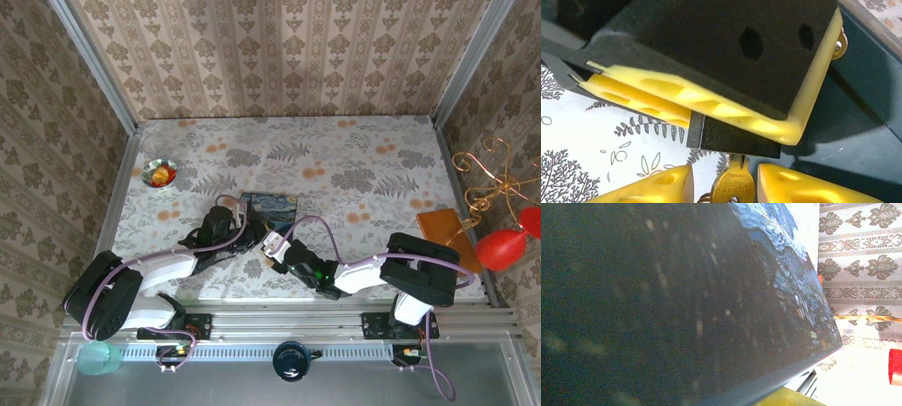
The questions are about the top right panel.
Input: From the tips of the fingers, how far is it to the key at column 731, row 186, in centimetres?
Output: 0.5 cm
